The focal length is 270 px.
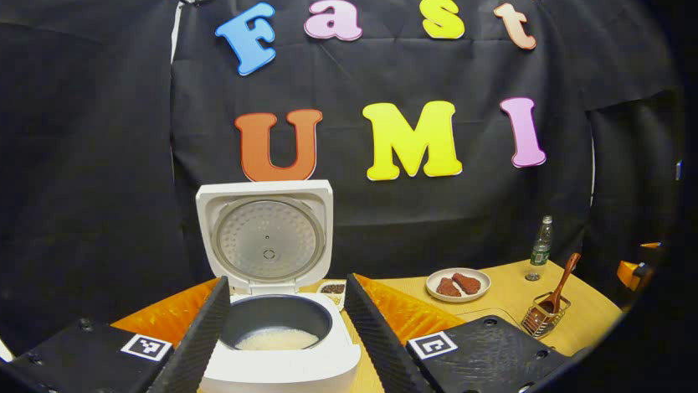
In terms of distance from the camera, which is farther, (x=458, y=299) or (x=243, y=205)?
(x=458, y=299)

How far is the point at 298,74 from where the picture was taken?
89.2 centimetres

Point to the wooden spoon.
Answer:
(562,281)

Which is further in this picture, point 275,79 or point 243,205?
point 275,79

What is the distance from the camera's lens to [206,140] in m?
0.88

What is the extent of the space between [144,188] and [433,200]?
1043mm

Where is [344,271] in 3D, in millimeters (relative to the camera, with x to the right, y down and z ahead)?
(-7, 320, 967)

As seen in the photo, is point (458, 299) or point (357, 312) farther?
point (458, 299)

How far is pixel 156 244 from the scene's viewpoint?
2.574 feet

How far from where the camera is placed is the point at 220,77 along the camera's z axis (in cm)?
86.9

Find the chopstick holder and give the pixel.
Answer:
[543, 318]

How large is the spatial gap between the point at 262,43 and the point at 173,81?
0.42 metres

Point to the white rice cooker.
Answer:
[279, 369]

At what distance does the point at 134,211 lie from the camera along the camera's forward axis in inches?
27.39

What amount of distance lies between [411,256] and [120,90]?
4.112 ft

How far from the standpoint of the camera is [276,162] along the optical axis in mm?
925

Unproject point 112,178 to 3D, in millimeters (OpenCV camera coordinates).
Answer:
(-750, -38, 610)

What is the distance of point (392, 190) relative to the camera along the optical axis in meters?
0.95

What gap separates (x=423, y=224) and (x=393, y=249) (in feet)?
0.49

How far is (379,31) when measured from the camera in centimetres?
87.8
